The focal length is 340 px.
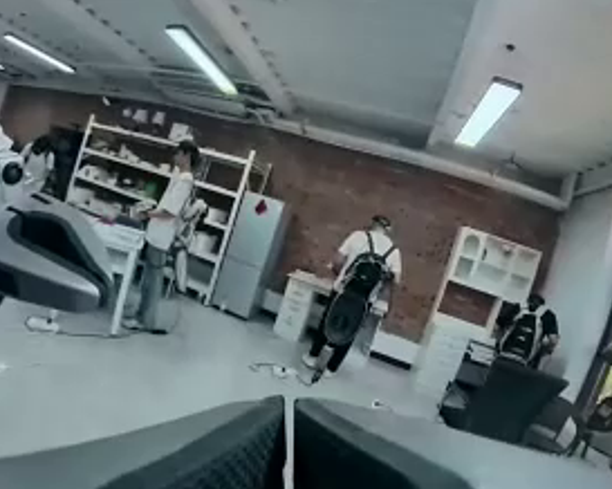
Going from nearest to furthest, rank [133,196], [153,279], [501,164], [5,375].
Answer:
1. [5,375]
2. [153,279]
3. [501,164]
4. [133,196]

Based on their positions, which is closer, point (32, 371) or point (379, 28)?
point (32, 371)

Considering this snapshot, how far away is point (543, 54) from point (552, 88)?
1.640 feet

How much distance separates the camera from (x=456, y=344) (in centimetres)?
399.2

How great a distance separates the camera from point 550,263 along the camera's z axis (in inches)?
171.55

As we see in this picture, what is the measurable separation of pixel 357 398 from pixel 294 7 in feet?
12.495

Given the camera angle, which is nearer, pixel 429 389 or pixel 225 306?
pixel 429 389

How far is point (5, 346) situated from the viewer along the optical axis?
1943mm

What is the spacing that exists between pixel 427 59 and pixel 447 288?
3073 mm

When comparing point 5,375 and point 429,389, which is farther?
point 429,389

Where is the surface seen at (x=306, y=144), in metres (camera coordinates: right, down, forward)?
(0.008, -1.547, 5.076)

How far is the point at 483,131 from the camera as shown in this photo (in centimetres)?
292.7

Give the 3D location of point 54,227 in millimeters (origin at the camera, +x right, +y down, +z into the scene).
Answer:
(-198, -12, 227)

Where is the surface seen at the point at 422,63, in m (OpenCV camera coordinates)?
(1.134, -1.714, 2.898)

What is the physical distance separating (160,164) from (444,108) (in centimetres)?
429.7

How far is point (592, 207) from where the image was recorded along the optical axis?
3.570 meters

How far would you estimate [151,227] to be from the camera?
119.80 inches

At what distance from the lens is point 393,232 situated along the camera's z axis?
4.828 m

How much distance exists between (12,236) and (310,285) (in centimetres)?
426.5

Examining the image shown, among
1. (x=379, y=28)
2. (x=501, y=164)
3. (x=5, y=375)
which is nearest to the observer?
(x=5, y=375)

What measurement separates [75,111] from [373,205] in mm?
6018

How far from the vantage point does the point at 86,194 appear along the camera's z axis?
5266 mm

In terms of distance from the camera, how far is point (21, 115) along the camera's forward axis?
5.904 metres
